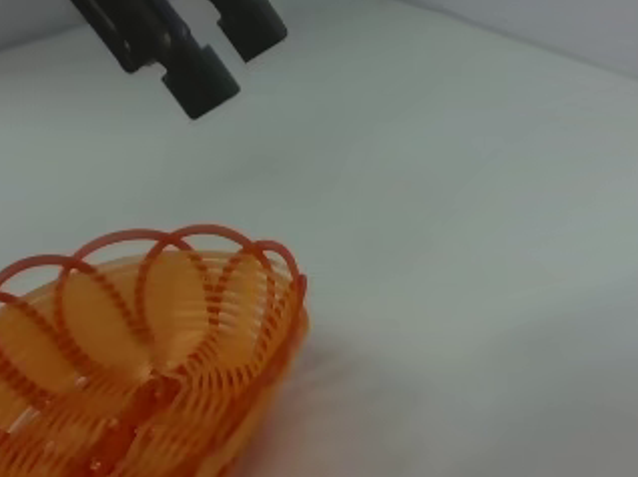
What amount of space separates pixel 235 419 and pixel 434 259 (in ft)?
0.472

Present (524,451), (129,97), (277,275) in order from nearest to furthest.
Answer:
(524,451)
(277,275)
(129,97)

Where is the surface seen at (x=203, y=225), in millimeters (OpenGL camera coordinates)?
(-52, 6, -546)

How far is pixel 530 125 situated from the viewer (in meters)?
0.613

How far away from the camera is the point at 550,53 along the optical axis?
69.2 cm

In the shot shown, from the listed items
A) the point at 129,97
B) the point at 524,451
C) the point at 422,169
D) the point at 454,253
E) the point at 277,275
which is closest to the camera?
the point at 524,451

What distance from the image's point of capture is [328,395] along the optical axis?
1.432 feet

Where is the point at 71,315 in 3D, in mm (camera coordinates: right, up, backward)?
(-93, -29, -454)

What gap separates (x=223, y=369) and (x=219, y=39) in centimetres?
41.4

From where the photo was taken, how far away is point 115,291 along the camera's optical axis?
1.494 feet

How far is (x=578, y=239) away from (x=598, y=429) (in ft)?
0.414

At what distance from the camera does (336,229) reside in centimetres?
54.6

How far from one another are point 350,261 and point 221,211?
8.8 centimetres

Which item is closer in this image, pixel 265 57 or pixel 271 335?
pixel 271 335

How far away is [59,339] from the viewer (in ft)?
1.487

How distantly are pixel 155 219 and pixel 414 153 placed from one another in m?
0.132

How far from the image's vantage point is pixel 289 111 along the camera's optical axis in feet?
2.226

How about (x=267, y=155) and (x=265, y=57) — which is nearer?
(x=267, y=155)

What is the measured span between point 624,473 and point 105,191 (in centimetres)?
33.0

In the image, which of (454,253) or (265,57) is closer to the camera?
(454,253)

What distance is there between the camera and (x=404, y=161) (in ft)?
1.965

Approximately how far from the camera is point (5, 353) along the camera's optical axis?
44.2cm

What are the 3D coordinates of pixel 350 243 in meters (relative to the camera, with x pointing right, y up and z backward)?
(0.014, -0.002, -0.533)
